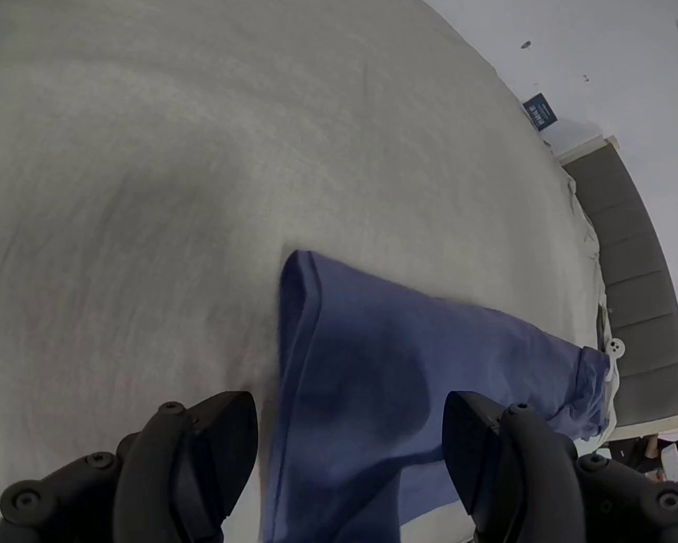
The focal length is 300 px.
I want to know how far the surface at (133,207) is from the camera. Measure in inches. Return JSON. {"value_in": 3.7}
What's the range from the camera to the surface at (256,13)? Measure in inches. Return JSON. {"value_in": 6.3}
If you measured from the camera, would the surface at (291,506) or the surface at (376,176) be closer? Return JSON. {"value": "surface at (291,506)"}
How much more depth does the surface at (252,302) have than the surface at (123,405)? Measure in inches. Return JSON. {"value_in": 1.6}
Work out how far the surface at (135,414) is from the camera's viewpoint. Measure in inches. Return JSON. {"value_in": 3.1}
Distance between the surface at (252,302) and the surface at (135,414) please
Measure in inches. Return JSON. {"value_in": 2.5}
